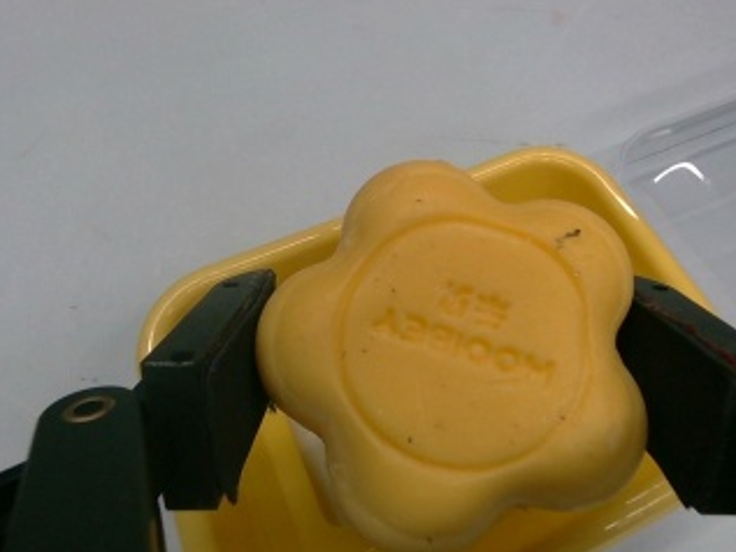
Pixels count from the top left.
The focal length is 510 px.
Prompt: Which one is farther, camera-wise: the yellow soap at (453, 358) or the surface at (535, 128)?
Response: the surface at (535, 128)

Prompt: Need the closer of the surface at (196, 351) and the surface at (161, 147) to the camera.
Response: the surface at (196, 351)

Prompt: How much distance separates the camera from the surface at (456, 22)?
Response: ~0.213 m

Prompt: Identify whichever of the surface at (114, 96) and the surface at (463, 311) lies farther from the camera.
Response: the surface at (114, 96)

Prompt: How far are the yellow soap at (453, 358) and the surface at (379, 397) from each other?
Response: ~0.011 m

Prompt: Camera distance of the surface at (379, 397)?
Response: ~0.064 m

